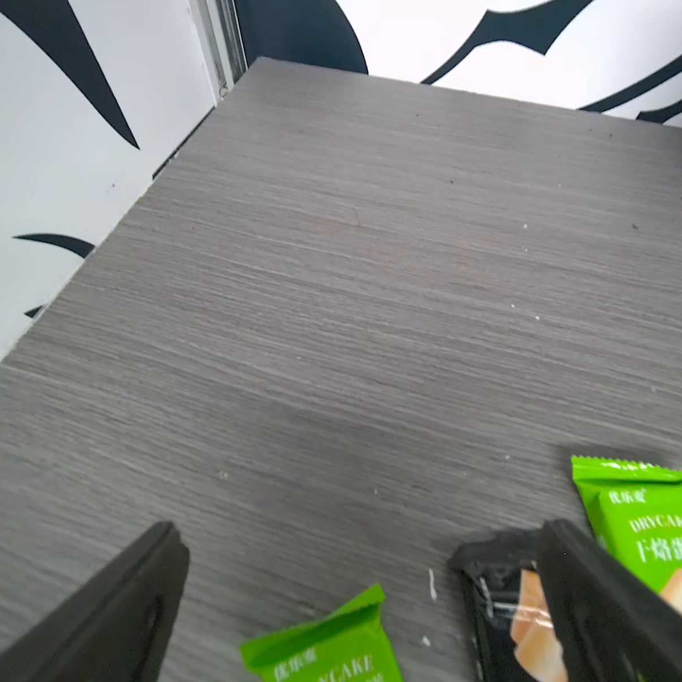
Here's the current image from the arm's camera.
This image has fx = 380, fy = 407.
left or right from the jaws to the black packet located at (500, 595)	right
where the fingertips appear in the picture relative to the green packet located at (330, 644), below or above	above
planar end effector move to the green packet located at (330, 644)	left: 0.01m, down: 0.07m
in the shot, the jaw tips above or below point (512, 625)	above
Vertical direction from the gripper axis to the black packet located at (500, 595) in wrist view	down
